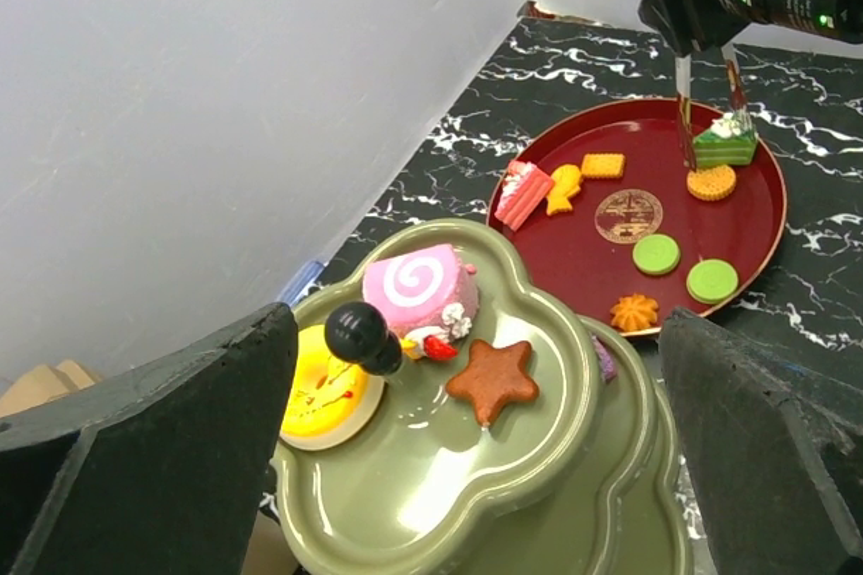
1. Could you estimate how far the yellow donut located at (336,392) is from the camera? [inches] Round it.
Somewhere near 12 inches.
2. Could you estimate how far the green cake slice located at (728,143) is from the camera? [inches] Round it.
Somewhere near 24 inches.
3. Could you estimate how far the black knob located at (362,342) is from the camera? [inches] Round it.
Somewhere near 11 inches.
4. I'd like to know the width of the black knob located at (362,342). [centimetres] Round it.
Close to 3 centimetres.
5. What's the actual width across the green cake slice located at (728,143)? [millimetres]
Just about 61 millimetres.
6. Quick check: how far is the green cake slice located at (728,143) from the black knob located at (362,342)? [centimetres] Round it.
Around 47 centimetres, point to point.
